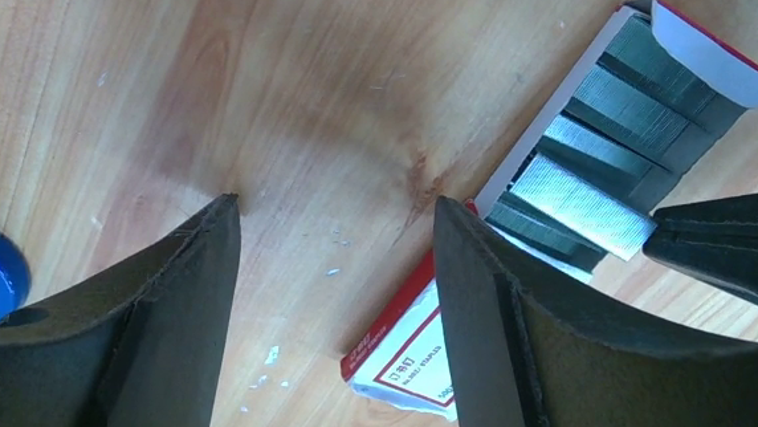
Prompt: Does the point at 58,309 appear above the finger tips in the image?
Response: no

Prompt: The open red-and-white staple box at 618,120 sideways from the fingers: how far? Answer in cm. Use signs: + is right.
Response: 6.7

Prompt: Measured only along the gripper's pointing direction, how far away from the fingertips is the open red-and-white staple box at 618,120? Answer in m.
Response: 0.009

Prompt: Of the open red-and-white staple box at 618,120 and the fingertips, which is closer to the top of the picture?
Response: the open red-and-white staple box at 618,120

